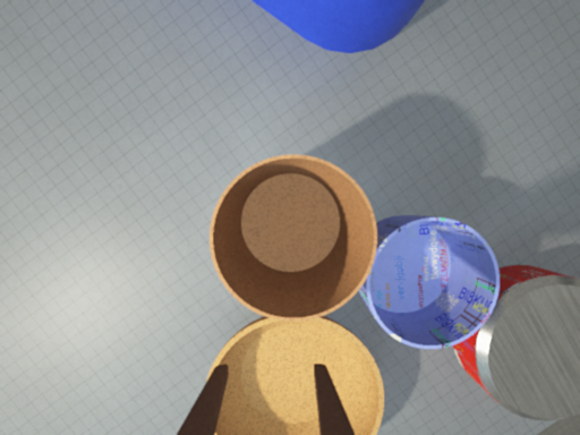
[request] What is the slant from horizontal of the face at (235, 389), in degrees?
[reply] 48
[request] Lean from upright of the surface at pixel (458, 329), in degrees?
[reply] 1
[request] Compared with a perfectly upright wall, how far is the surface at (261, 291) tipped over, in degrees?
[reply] 1
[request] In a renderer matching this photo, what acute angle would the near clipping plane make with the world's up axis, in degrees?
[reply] 86
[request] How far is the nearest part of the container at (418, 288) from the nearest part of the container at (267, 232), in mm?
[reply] 9
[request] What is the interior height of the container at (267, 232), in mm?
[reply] 71
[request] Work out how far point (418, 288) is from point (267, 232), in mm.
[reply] 103
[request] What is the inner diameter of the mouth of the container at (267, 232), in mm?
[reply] 65
